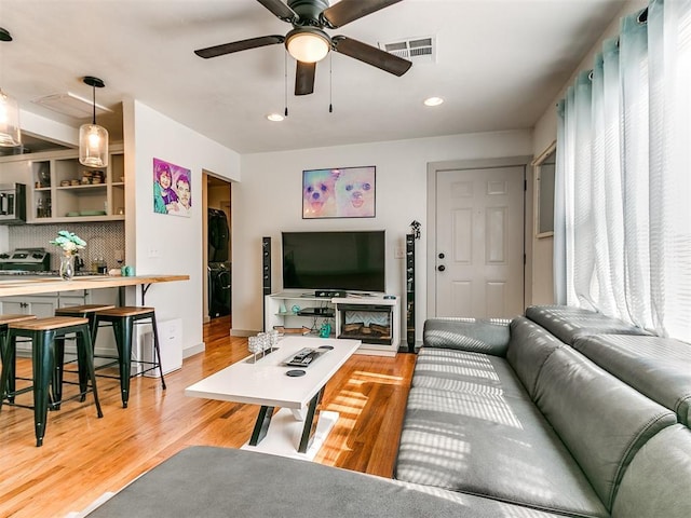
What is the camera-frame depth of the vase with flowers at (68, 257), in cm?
253.3
